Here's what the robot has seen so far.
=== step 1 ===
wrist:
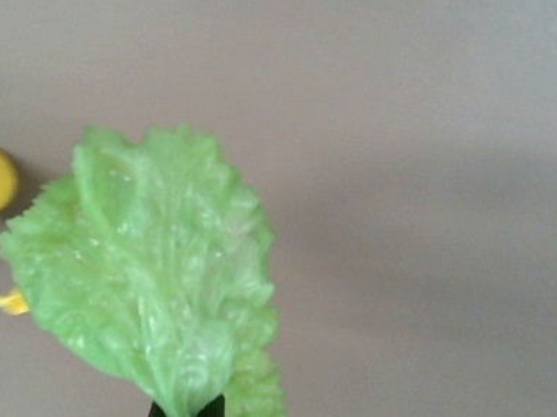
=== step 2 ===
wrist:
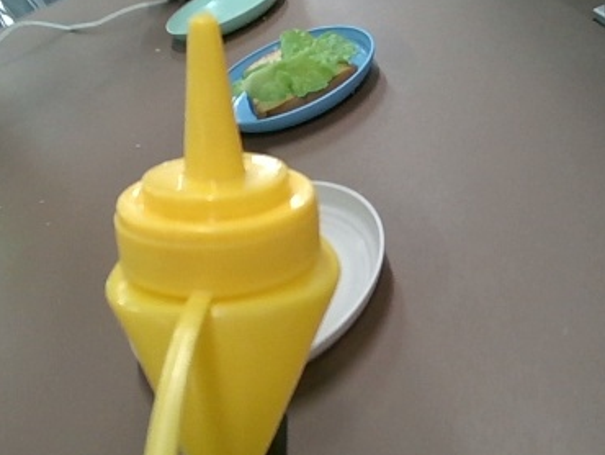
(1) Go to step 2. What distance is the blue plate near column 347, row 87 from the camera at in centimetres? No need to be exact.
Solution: 63
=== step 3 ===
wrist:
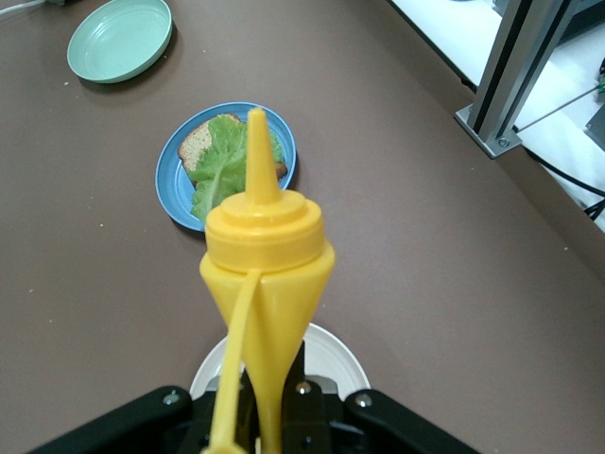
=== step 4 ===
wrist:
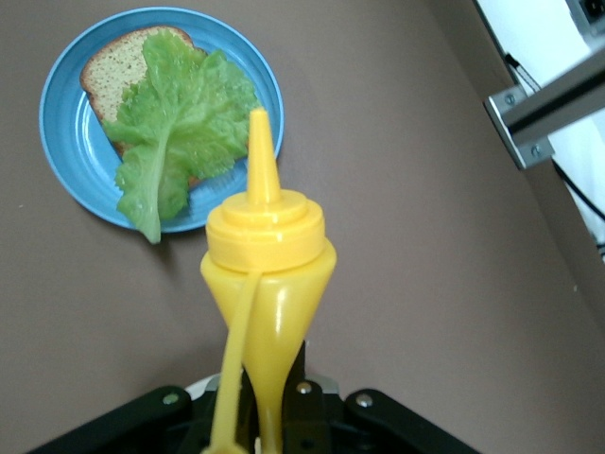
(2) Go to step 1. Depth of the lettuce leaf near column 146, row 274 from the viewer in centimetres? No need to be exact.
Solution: 14
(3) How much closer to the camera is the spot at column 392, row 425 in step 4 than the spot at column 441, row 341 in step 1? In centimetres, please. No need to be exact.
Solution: 30
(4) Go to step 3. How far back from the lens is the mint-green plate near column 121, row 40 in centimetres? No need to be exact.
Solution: 65
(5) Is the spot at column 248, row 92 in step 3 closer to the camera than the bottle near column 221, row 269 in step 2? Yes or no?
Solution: No.
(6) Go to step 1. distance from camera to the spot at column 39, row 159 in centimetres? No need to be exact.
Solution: 34
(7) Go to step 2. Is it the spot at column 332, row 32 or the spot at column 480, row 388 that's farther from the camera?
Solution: spot at column 332, row 32
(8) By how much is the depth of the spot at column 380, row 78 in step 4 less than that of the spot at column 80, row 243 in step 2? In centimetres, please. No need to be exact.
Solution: 27
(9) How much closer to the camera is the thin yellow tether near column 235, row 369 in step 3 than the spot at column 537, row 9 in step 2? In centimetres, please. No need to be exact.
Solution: 57
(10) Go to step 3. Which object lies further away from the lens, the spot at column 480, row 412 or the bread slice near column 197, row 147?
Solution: bread slice near column 197, row 147
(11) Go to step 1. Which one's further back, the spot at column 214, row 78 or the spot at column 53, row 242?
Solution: spot at column 214, row 78
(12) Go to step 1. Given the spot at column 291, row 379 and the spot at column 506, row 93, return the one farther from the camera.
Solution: spot at column 291, row 379
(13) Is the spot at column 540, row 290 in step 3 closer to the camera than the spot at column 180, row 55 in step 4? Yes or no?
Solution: No.
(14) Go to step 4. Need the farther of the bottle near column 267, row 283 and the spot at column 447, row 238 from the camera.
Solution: spot at column 447, row 238
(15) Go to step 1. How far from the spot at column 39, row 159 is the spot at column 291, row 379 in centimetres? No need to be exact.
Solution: 23
